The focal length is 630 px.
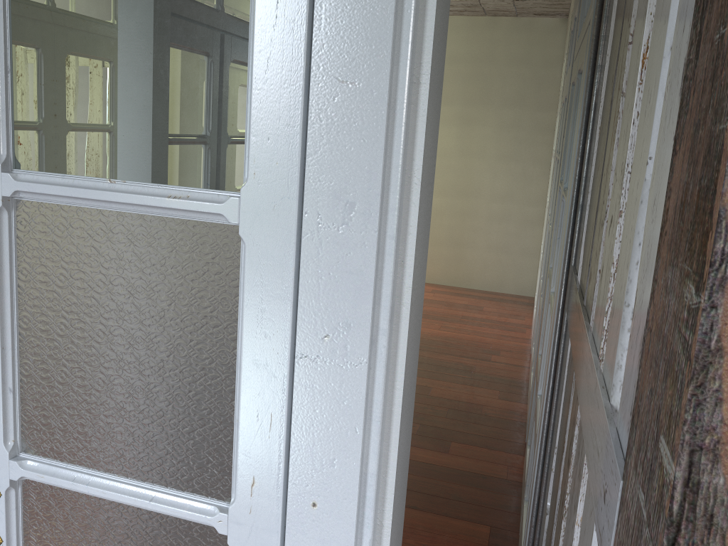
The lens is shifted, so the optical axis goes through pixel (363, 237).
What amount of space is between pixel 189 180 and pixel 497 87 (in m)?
6.40

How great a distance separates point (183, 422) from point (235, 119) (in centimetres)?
42

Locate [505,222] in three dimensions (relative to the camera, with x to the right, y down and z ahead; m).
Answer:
(1.56, -0.17, 6.98)

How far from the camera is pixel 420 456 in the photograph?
3379mm

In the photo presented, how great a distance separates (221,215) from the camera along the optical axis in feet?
2.61

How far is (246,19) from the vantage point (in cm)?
76

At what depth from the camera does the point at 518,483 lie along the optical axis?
319 cm

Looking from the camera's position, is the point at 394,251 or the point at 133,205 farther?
the point at 133,205

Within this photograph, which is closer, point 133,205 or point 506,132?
point 133,205

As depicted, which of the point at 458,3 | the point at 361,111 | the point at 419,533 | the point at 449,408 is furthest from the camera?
the point at 458,3

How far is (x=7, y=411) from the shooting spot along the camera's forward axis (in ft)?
3.09

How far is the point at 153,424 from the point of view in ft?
2.90

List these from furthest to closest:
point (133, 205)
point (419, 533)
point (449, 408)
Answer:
point (449, 408), point (419, 533), point (133, 205)

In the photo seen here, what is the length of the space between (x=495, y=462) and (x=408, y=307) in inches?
115

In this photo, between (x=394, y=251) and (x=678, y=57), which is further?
(x=394, y=251)

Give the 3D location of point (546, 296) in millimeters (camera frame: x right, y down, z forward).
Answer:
(872, 282, 3009)

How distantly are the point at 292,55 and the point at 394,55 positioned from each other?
122 mm

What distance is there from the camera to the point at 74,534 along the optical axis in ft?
3.13

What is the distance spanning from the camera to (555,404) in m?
1.71

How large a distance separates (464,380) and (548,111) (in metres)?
3.47

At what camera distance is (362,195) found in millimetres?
725

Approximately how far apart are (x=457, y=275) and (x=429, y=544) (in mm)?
4706

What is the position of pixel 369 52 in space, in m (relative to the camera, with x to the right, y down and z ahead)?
(0.01, -0.21, 0.70)
